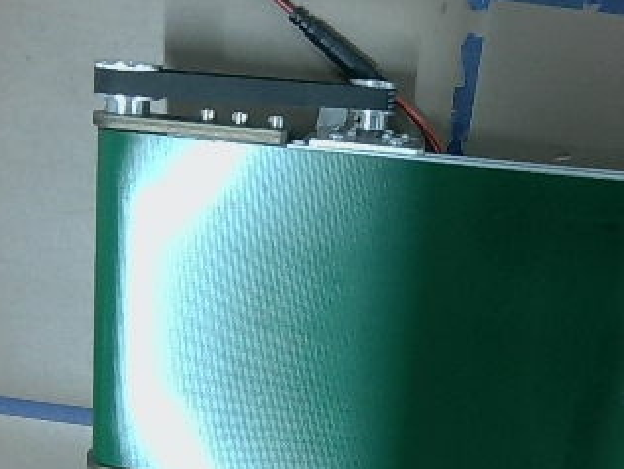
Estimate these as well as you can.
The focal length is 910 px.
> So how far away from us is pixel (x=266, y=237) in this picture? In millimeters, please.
I'd say 380 millimeters.
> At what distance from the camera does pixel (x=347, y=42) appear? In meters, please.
About 0.429 meters from the camera.
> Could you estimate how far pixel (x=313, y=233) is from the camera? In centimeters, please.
Maybe 37.7 centimeters.
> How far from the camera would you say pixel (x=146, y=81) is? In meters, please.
0.378 meters from the camera.
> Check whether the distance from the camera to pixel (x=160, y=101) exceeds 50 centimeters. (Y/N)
N
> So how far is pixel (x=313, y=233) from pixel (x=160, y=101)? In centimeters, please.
That's roughly 8.3 centimeters.
